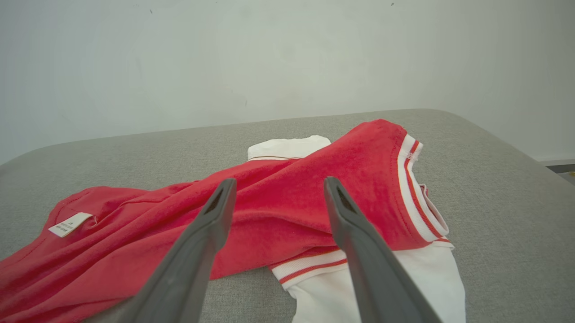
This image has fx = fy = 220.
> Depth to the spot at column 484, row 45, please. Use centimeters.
Approx. 54.0 cm
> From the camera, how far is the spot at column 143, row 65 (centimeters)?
Approx. 58.3 cm
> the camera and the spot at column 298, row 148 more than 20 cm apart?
Yes
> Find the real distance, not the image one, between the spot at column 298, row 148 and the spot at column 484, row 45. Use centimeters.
Approx. 61.3 cm
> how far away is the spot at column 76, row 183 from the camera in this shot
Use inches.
Approx. 12.7 in
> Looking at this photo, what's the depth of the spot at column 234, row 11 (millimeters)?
Approx. 518 mm
